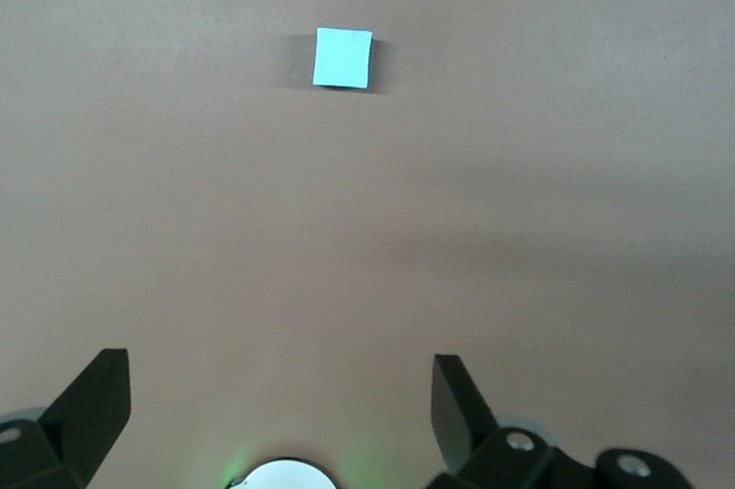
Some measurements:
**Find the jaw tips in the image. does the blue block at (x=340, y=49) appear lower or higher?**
higher

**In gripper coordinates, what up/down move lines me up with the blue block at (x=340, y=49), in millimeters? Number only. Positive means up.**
175

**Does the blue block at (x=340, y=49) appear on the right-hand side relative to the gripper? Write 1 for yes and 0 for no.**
1

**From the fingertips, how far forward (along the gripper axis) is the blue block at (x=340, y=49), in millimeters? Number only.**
398

